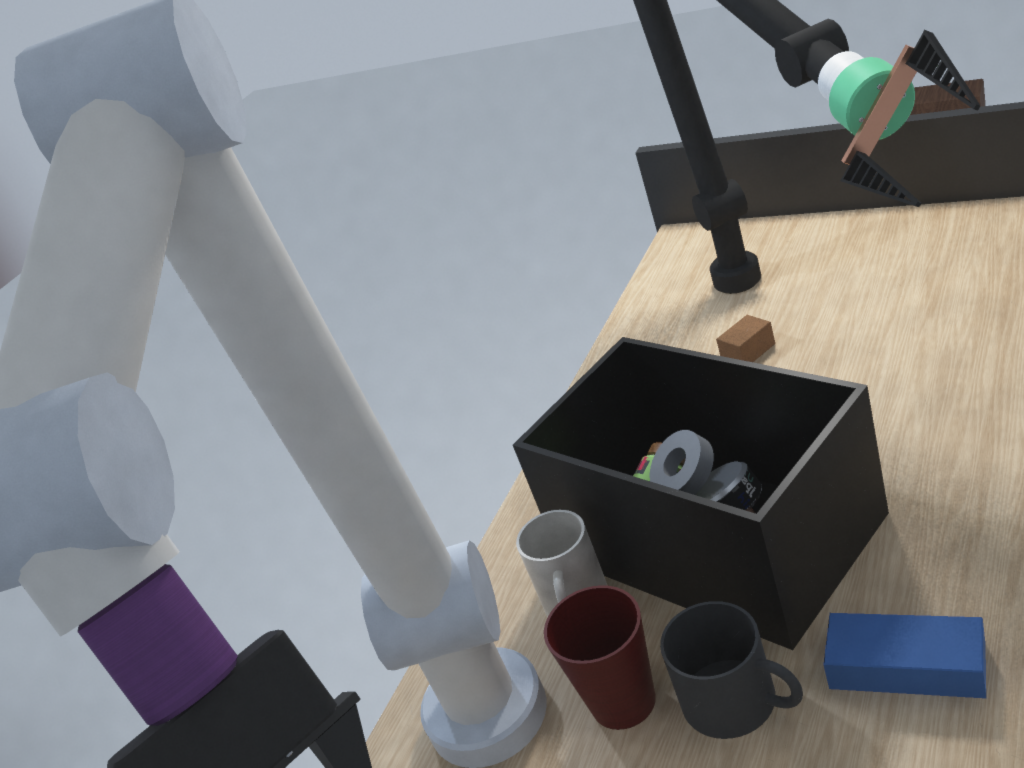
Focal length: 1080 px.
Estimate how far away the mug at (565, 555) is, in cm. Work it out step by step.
Real span ≈ 6.9 cm
Endpoints: (528, 572), (591, 544)
Apparent span = √((591 - 528)² + (572 - 544)²) = 69 px
Distance from the camera = focal length · real span / apparent span = 1080 · 6.9 / 69 = 108.0 cm
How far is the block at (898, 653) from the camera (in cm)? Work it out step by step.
Real span ≈ 13.1 cm
Endpoints: (825, 651), (985, 657)
Apparent span = √((985 - 825)² + (657 - 651)²) = 160 px
Distance from the camera = focal length · real span / apparent span = 1080 · 13.1 / 160 = 88.4 cm
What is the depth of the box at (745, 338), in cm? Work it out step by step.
Real span ≈ 5.3 cm
Endpoints: (734, 324), (759, 356)
Apparent span = √((759 - 734)² + (356 - 324)²) = 41 px
Distance from the camera = focal length · real span / apparent span = 1080 · 5.3 / 41 = 139.6 cm
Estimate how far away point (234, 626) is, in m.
2.772
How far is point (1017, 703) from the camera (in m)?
0.908
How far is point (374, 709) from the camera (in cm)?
239.3
